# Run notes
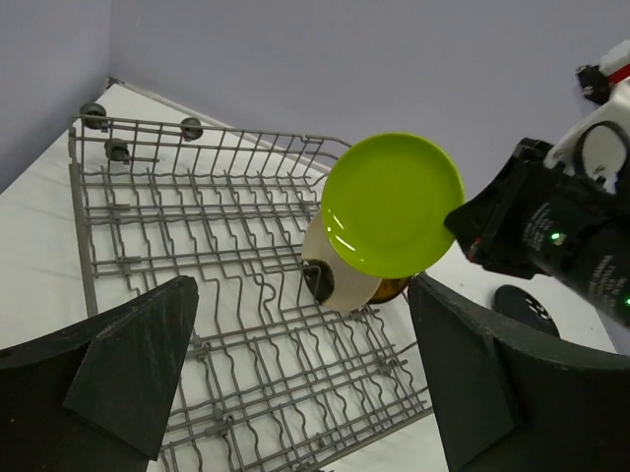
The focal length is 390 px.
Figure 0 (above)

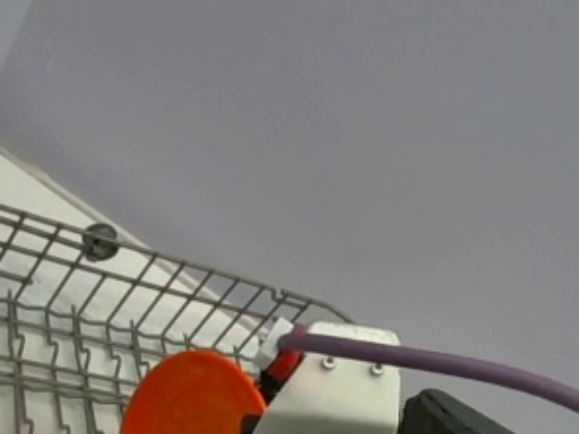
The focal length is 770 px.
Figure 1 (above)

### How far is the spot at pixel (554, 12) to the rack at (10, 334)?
512 millimetres

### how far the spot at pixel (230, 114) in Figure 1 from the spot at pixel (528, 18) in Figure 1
270 millimetres

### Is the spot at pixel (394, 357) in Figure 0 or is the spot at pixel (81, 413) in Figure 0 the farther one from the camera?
the spot at pixel (394, 357) in Figure 0

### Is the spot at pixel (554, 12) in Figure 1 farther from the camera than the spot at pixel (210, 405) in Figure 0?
yep

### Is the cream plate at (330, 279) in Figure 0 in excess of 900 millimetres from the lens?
nope

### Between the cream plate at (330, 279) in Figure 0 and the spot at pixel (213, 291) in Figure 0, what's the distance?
158 millimetres

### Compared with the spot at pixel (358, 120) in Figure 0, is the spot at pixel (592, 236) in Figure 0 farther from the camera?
nope

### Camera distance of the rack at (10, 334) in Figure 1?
581 millimetres

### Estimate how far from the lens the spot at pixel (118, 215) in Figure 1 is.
808 millimetres

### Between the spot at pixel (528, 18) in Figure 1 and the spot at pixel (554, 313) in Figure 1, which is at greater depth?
the spot at pixel (554, 313) in Figure 1

